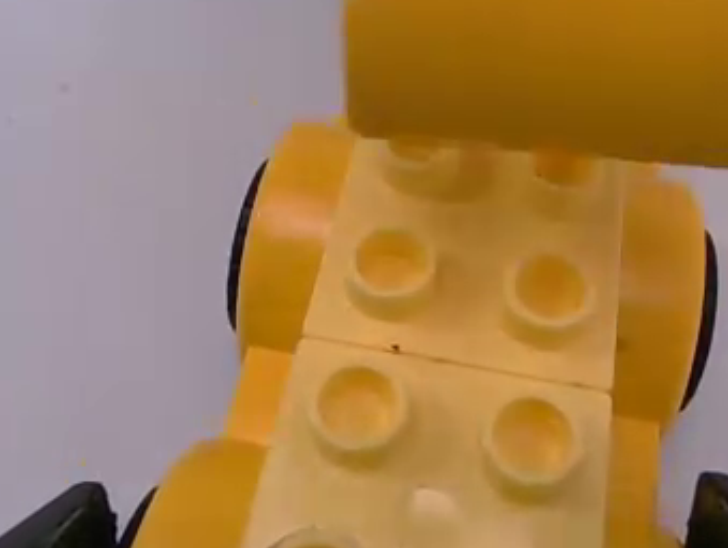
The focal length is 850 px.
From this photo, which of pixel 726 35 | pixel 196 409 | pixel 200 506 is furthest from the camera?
pixel 196 409

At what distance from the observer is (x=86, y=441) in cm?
12.3

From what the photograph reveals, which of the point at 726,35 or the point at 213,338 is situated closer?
the point at 726,35

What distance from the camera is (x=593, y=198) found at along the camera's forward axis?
92mm

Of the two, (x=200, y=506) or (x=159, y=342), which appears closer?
(x=200, y=506)

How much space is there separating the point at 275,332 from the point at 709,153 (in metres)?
0.053

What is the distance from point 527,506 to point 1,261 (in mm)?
99

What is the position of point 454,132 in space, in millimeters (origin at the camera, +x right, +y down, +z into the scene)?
(8, -12, 72)

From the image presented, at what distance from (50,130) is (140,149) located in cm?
1.8

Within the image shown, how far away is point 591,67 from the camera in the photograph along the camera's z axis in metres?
0.064

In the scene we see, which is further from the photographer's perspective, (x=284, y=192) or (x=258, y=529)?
(x=284, y=192)

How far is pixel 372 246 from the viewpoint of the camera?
0.089m

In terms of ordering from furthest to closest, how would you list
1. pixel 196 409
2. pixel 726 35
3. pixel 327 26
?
1. pixel 327 26
2. pixel 196 409
3. pixel 726 35

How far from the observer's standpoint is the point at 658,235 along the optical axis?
9.8cm

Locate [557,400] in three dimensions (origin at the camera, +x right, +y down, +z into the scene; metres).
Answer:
(0.018, 0.012, 0.080)

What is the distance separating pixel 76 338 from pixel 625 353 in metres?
0.082

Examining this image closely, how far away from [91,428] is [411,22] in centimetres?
8.4

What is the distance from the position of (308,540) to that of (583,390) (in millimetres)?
29

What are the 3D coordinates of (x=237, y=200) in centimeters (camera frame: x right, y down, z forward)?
(-2.1, -1.3, 14.4)

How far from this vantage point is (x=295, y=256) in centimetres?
9.9

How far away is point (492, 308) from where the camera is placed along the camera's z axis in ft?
0.280

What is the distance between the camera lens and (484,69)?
0.066 metres

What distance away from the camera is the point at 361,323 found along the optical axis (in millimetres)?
85
